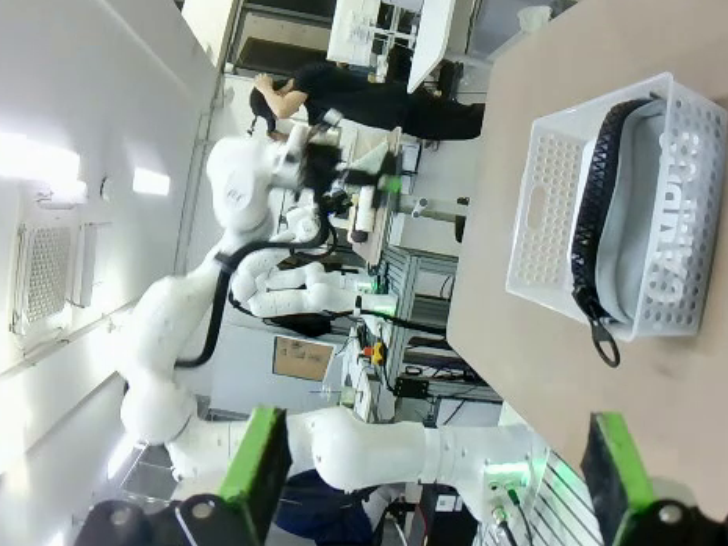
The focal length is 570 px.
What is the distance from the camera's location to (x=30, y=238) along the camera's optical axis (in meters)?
2.468

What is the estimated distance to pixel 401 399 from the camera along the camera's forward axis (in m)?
2.639

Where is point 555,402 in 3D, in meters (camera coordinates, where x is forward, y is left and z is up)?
(0.647, -0.229, -0.160)

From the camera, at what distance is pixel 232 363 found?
510.2 centimetres

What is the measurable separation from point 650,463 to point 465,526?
2.027 metres

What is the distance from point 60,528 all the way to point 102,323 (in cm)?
145.8

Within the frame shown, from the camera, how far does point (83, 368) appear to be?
134.58 inches

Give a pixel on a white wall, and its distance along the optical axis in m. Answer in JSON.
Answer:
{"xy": [57, 46], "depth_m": 2.248}

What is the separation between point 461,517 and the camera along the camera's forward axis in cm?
223.7

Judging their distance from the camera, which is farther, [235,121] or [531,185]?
[235,121]

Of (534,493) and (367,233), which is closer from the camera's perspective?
(534,493)

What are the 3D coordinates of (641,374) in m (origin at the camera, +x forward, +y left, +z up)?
(0.481, -0.258, -0.098)

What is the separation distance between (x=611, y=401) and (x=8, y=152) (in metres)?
2.460

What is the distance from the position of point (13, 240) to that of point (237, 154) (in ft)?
6.335

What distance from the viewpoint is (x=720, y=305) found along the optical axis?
385 millimetres

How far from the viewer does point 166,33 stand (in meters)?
3.684

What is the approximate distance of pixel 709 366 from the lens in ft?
1.268

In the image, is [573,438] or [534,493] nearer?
[573,438]
